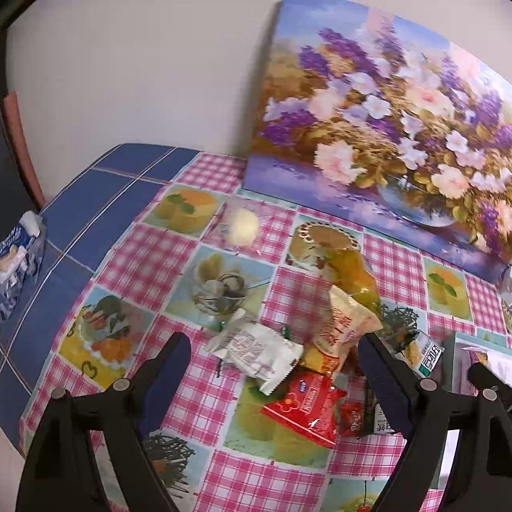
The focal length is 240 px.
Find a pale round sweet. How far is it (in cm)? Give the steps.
Location: (244, 225)
Endpoints: (239, 246), (247, 209)
Apparent size = sqrt((247 - 239)^2 + (246 - 209)^2) = 38 px
True size: about 5.4 cm
Distance from the camera = focal length * true size / apparent size = 240 * 5.4 / 38 = 34.1 cm
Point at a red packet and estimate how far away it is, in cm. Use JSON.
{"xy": [305, 409], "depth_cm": 19.0}
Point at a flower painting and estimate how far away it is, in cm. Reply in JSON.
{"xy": [382, 127], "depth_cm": 30.3}
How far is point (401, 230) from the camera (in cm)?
39.3
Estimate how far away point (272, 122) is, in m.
0.347
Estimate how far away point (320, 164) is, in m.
0.370
